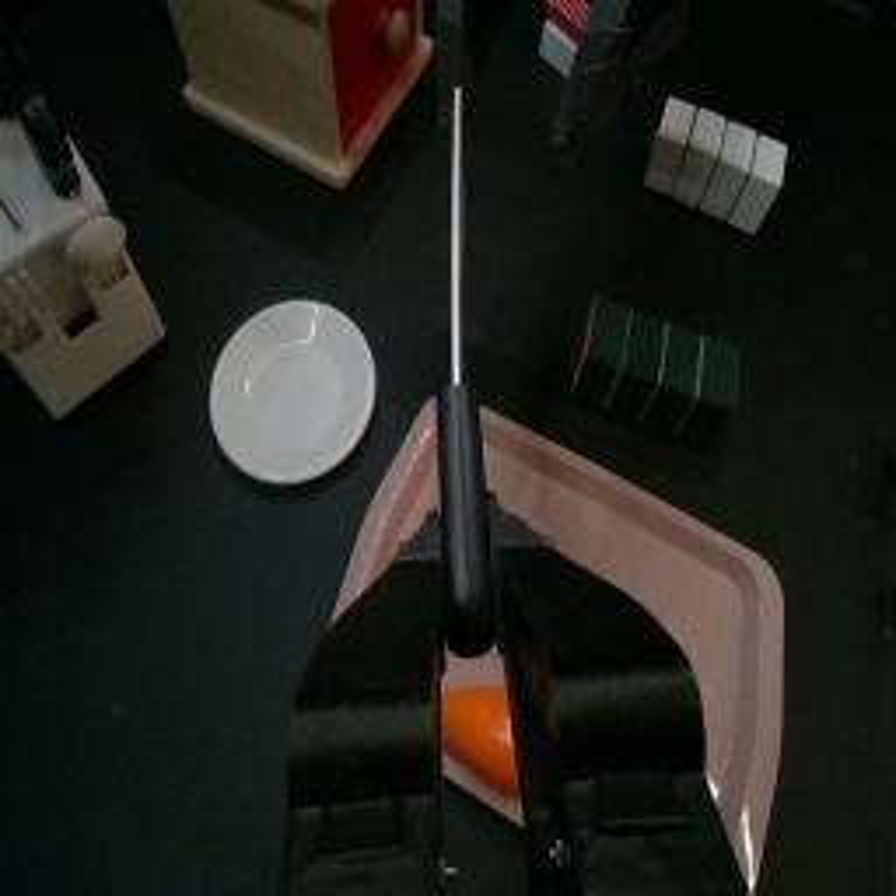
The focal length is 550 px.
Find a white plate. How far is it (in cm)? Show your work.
Location: (295, 390)
Opposite edges: (211, 392), (372, 392)
Apparent size = 372 - 211 = 161 px
Real size ≈ 9.3 cm
Depth = focal length × real size / apparent size = 550 × 9.3 / 161 = 31.8 cm
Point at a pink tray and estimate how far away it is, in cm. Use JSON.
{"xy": [715, 596], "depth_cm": 29.1}
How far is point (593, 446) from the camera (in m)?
0.323
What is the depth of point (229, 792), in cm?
25.0
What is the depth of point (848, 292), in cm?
37.4
